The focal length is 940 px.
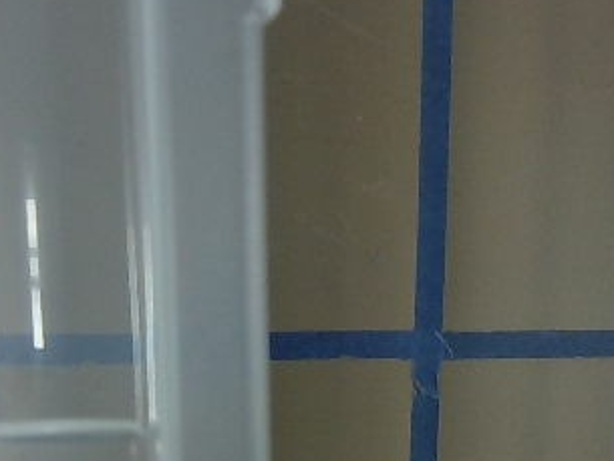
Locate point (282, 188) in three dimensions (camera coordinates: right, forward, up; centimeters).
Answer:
(-0.8, 31.1, 1.4)

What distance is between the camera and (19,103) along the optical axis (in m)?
0.30

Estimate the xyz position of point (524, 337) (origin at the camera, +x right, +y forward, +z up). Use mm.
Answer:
(76, 322, -37)

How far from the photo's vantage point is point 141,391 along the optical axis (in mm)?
315

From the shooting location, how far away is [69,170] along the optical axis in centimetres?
30.5

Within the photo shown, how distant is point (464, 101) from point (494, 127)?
0.01 meters

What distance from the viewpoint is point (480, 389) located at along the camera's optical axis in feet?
1.06

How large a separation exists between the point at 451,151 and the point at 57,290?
0.14 metres

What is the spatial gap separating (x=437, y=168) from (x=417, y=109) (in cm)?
2.0

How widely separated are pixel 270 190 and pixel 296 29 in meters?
0.05

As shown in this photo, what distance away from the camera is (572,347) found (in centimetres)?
32.4

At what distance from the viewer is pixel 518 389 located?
32.5cm

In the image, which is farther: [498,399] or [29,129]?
[498,399]

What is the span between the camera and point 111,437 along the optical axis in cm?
31.5

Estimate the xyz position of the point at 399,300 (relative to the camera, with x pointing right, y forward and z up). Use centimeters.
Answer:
(3.2, 31.8, -2.4)

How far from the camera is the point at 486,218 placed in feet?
1.04

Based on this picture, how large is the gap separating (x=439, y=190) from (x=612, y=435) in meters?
0.11

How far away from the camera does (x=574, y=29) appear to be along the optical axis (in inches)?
12.26

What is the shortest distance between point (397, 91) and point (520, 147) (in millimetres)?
46
